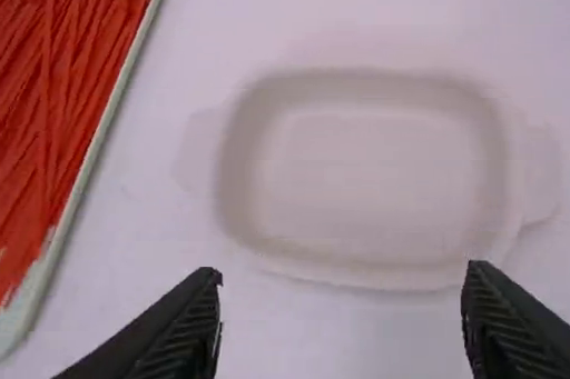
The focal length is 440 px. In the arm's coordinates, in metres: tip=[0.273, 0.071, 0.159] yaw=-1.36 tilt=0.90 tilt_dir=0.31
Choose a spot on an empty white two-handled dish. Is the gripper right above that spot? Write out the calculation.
Empty white two-handled dish: at (369, 175)
Spot straight below the gripper: (383, 318)
Error right in the image ~ -0.007 m
Error up in the image ~ 0.092 m
Image right, in the arm's axes = (cos(yaw), sin(yaw)) = (cos(-1.36), sin(-1.36)) = (0.209, -0.978)
Image up, in the arm's axes = (-sin(yaw), cos(yaw)) = (0.978, 0.209)
Move = error right * image right + error up * image up = -0.007 * (0.209, -0.978) + 0.092 * (0.978, 0.209) = (0.089, 0.026) m
Goal = tip + move = (0.273, 0.071) + (0.089, 0.026) = (0.362, 0.097) m
Length of the move = sqrt(0.089**2 + 0.026**2) = 0.093 m
Lined up (within 0.02 m)? 0.093 >= 0.02, so no
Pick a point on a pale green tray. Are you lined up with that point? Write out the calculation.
Pale green tray: at (90, 158)
Spot straight below the gripper: (383, 318)
Error right in the image ~ -0.217 m
Error up in the image ~ 0.113 m
Image right, in the arm's axes = (cos(yaw), sin(yaw)) = (cos(-1.36), sin(-1.36)) = (0.209, -0.978)
Image up, in the arm's axes = (-sin(yaw), cos(yaw)) = (0.978, 0.209)
Move = error right * image right + error up * image up = -0.217 * (0.209, -0.978) + 0.113 * (0.978, 0.209) = (0.065, 0.236) m
Goal = tip + move = (0.273, 0.071) + (0.065, 0.236) = (0.338, 0.307) m
Length of the move = sqrt(0.065**2 + 0.236**2) = 0.245 m
Lined up (within 0.02 m)? 0.245 >= 0.02, so no
